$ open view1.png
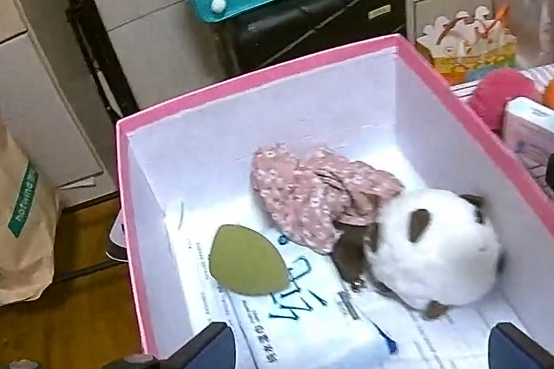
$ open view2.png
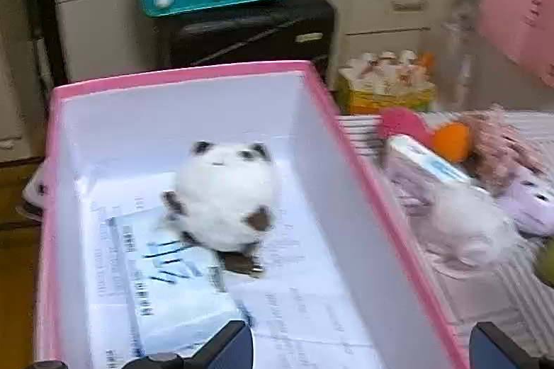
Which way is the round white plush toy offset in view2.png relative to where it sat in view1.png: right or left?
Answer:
Left.
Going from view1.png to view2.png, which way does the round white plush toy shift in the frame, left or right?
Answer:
Left.
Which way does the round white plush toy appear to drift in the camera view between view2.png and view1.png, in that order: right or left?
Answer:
Right.
